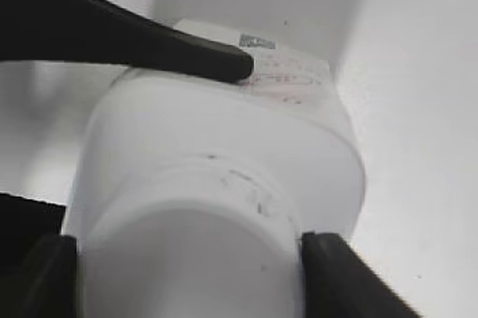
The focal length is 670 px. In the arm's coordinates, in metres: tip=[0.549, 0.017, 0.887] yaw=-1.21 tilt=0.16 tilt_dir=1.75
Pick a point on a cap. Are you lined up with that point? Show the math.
Cap: at (189, 300)
Spot straight below the gripper: (191, 285)
Offset right in the picture ≈ 0.002 m
Offset up in the picture ≈ 0.008 m, after correcting for the viewing angle (in raw pixels, the point is below the landing spot)
Picture right, in the arm's axes = (cos(yaw), sin(yaw)) = (cos(-1.21), sin(-1.21)) = (0.353, -0.936)
Picture up, in the arm's axes = (-sin(yaw), cos(yaw)) = (0.936, 0.353)
Move = offset right × picture right + offset up × picture up = 0.002 × (0.353, -0.936) + 0.008 × (0.936, 0.353) = (0.008, 0.001) m
New position = tip + move = (0.549, 0.017) + (0.008, 0.001) = (0.557, 0.018) m
Distance to move = √(0.008² + 0.001²) = 0.008 m
Lined up (within 0.02 m)? 0.008 < 0.02, so yes
